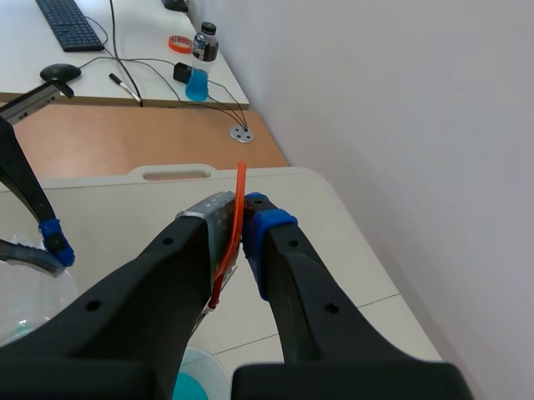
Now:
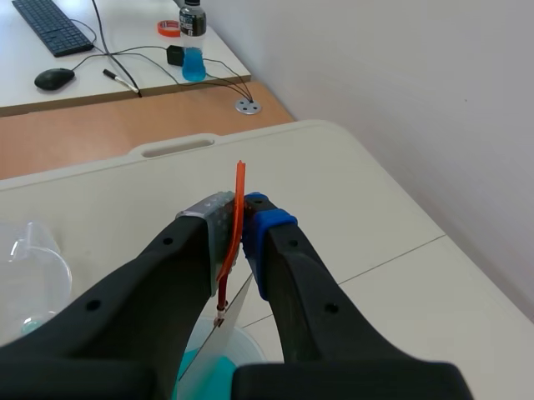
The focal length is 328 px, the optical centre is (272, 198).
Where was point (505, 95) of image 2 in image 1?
[466, 180]
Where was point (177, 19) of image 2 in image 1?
[189, 37]
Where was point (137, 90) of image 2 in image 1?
[139, 99]
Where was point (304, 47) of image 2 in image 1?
[303, 92]
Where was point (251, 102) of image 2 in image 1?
[246, 130]
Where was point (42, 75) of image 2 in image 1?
[48, 68]
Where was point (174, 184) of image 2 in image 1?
[169, 211]
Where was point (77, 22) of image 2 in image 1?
[91, 21]
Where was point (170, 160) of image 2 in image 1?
[169, 187]
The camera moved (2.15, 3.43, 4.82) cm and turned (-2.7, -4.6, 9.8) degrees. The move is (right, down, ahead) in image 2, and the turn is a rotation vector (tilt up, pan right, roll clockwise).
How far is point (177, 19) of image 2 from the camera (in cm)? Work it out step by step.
Match in image 1: (189, 37)
Lens distortion: small
With the camera's turn undone = (189, 37) rotated by (2.7, 4.6, -9.8) degrees = (187, 35)
Shift in y = 35 − 19 = 16 px
Pixels from centre = 35 − 198 = -163 px
Depth = (focal length × move down − pixels from centre × move ahead) ÷ shift = (328 × 3.43 − (-163) × 4.82) ÷ 16 = (1125.04 − (-785.66)) ÷ 16 = 1910.7 ÷ 16 = 119.4 cm
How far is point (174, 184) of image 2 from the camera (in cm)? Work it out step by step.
Match in image 1: (169, 211)
Lens distortion: small
With the camera's turn undone = (169, 211) rotated by (2.7, 4.6, -9.8) degrees = (200, 210)
Shift in x = 200 − 174 = 26 px
Pixels from centre = 200 − 272 = -72 px
Depth = (focal length × move right − pixels from centre × move ahead) ÷ shift = (328 × 2.15 − (-72) × 4.82) ÷ 26 = (705.2 − (-347.04)) ÷ 26 = 1052.24 ÷ 26 = 40.5 cm
